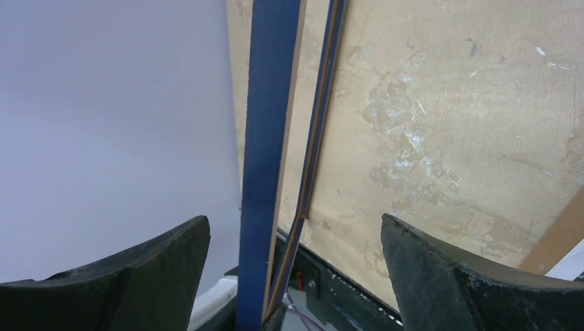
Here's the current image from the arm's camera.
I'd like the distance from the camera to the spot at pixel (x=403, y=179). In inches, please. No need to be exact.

approximately 14 in

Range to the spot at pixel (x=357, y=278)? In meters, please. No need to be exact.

approximately 0.47 m

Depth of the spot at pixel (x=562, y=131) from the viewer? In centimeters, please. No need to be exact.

approximately 23 cm

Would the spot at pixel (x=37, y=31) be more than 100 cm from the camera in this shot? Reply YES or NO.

NO

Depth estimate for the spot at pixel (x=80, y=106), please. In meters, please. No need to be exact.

approximately 0.63 m

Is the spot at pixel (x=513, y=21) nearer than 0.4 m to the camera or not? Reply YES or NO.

YES

